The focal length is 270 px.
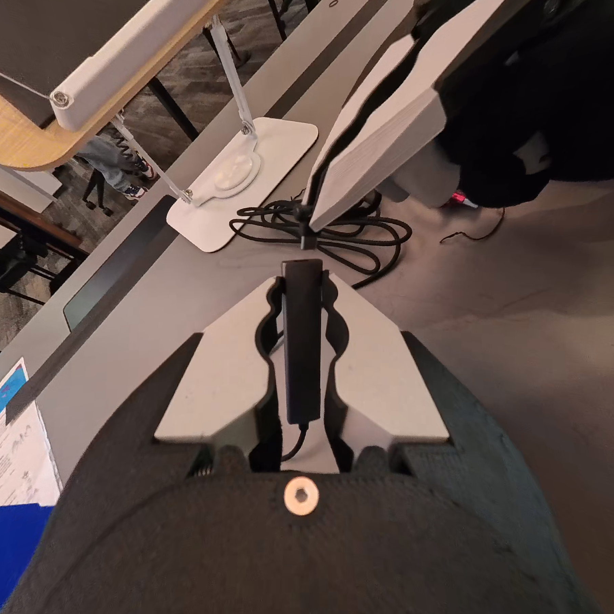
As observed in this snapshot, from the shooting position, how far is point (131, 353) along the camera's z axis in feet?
1.067

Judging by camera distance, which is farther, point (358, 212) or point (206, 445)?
point (358, 212)

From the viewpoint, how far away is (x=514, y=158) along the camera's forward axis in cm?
14.4

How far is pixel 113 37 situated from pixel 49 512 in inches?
14.84

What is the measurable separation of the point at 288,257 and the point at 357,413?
0.786ft

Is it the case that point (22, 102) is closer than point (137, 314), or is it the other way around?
point (22, 102)

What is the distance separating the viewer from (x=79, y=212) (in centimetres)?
251.4

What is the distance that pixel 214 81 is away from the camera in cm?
259.2

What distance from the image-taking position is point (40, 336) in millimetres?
431

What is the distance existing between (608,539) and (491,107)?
0.203 metres

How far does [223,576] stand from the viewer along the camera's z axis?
4.0 cm

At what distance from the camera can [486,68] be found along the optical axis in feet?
0.307

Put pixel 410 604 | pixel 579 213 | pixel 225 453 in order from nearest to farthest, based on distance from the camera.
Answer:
pixel 410 604 → pixel 225 453 → pixel 579 213

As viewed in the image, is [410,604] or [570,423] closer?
[410,604]

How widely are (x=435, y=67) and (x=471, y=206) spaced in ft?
0.536

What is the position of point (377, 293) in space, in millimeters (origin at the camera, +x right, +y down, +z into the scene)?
(59, -12, 233)

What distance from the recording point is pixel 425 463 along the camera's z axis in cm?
5.8

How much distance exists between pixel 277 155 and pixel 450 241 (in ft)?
0.874

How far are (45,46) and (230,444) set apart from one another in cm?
35.1

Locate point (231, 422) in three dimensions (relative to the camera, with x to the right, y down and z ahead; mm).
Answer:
(-18, 27, 65)

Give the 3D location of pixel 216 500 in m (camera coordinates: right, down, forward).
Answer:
(-0.016, 0.034, 0.049)

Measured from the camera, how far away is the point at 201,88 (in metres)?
2.663

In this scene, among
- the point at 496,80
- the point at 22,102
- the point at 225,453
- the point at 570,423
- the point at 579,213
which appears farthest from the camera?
the point at 22,102
